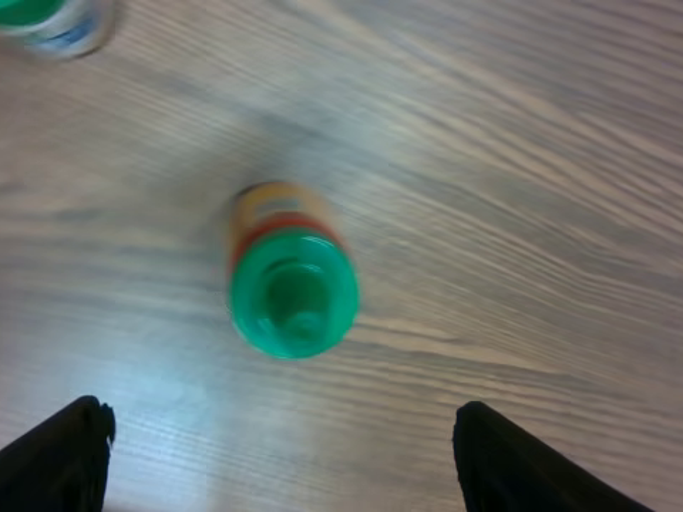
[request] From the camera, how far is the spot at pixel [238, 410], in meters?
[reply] roughly 0.306 meters
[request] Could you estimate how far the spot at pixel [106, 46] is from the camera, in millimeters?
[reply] roughly 249 millimeters
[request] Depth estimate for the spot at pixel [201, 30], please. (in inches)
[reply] roughly 10.1 inches
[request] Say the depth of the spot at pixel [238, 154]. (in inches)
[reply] roughly 10.8 inches
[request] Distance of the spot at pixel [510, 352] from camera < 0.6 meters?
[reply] yes
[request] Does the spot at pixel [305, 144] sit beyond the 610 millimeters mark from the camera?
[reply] no
